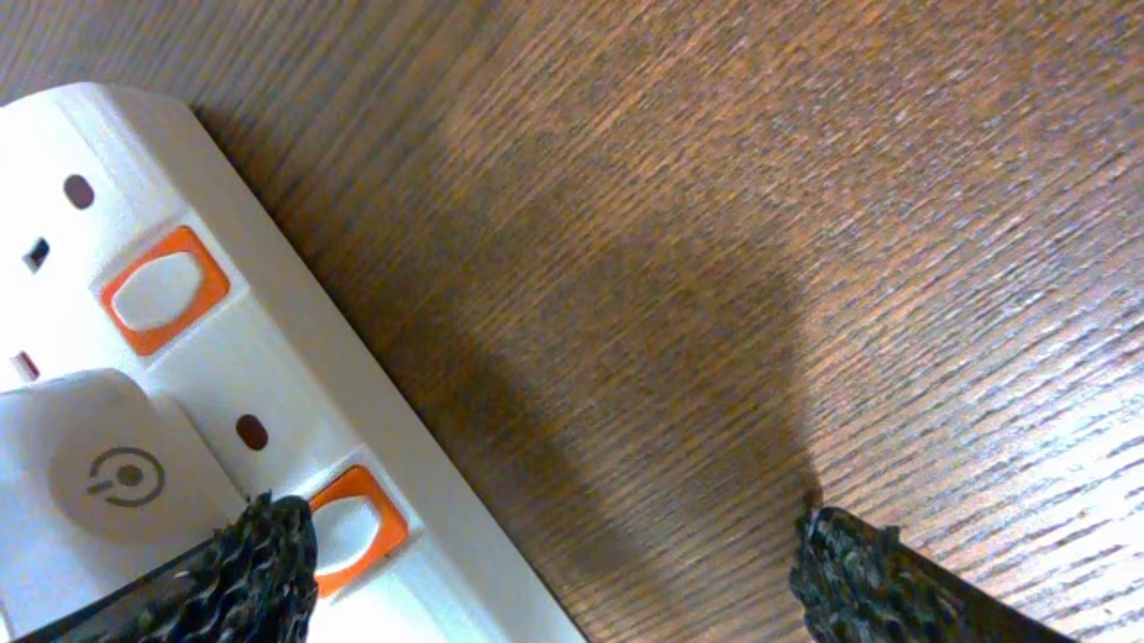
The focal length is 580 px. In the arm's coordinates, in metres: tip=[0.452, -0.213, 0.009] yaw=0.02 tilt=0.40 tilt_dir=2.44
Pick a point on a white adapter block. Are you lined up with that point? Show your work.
White adapter block: at (269, 359)
Where the gripper would land: (595, 484)
Offset right in the picture ≈ -0.054 m
Offset up in the picture ≈ 0.026 m
Picture right, in the arm's axes = (cos(yaw), sin(yaw)) = (cos(0.02), sin(0.02)) = (1.000, 0.020)
Picture up, in the arm's axes = (-sin(yaw), cos(yaw)) = (-0.020, 1.000)
Move = offset right · picture right + offset up · picture up = -0.054 · (1.000, 0.020) + 0.026 · (-0.020, 1.000) = (-0.055, 0.025) m
Target = tip + move = (0.452, -0.213) + (-0.055, 0.025) = (0.397, -0.188) m
Length of the move = √((-0.055)² + 0.025²) = 0.060 m
Lined up (within 0.02 m)? 0.060 ≥ 0.02, so no
